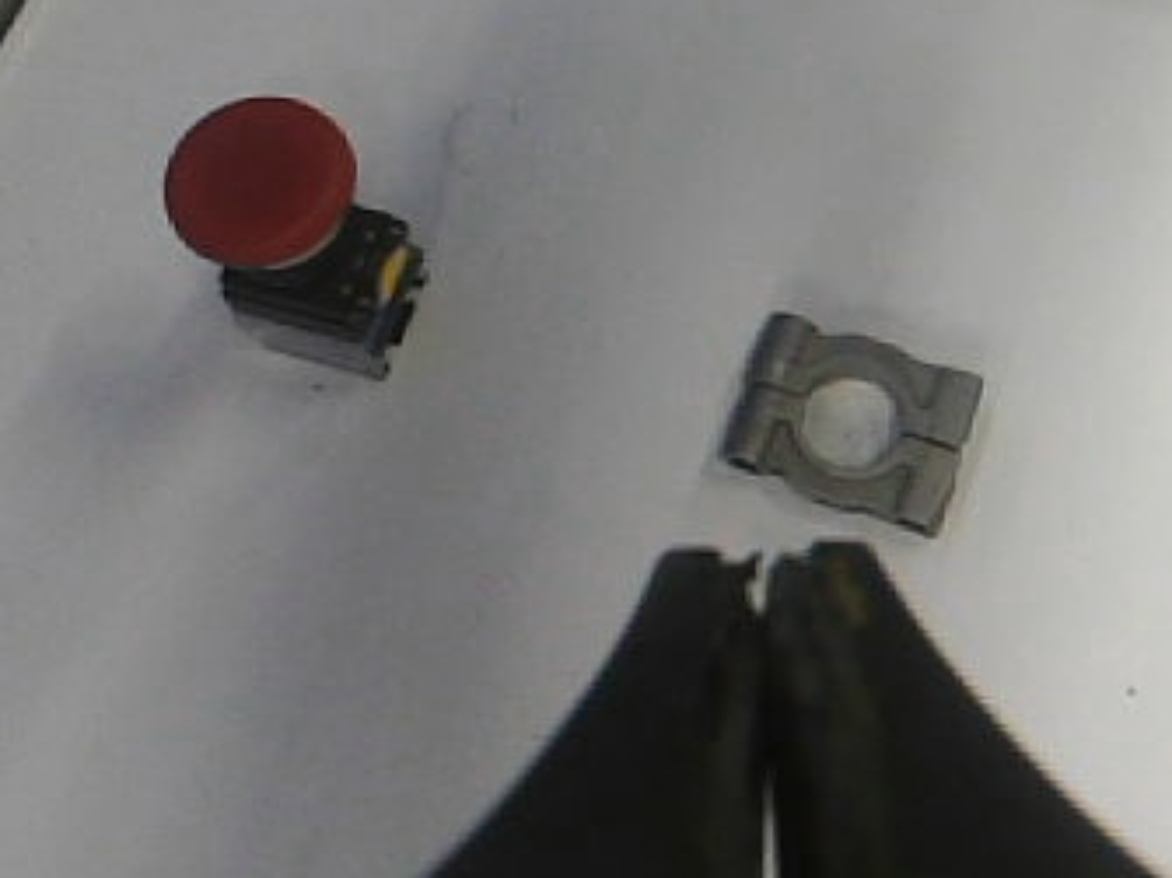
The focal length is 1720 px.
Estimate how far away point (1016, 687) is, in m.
0.379
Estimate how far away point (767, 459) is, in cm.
39.0
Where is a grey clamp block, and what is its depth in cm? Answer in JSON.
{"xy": [900, 480], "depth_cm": 38.8}
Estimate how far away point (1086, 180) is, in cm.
42.6
